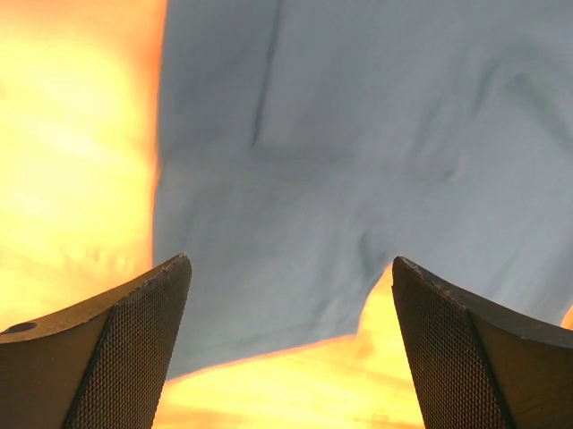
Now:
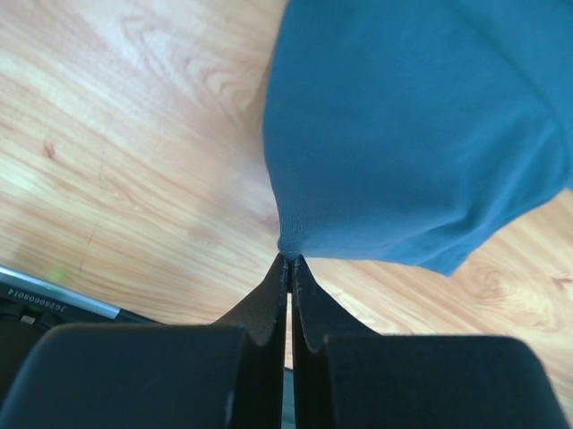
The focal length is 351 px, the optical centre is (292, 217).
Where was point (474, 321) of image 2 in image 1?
[364, 371]
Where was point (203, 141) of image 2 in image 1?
hidden
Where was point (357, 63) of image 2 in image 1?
[215, 231]
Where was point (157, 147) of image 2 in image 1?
hidden
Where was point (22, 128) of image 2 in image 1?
out of view
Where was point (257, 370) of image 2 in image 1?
on the gripper
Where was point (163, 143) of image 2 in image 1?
hidden
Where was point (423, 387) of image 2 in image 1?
on the gripper
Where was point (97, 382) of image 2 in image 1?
on the gripper
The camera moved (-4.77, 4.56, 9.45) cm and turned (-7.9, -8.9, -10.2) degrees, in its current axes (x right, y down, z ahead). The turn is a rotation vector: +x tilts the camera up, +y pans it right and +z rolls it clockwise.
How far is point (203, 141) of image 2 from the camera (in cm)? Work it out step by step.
Match in image 1: hidden, so can't triangulate
Depth ≈ 19.4 cm
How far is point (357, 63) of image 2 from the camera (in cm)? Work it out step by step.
Match in image 1: (215, 231)
Lens distortion: small
Corrected for the turn = (215, 231) rotated by (7.9, 8.9, 10.2) degrees = (273, 174)
Disparity in y = 174 - 63 = 111 px
Pixels from centre = 174 - 217 = -43 px
Depth = (focal length * move down - pixels from centre * move ahead) / disparity = (351 * 4.56 - (-43) * 9.45) / 111 = (1600.56 - (-406.35)) / 111 = 2006.91 / 111 = 18.1 cm
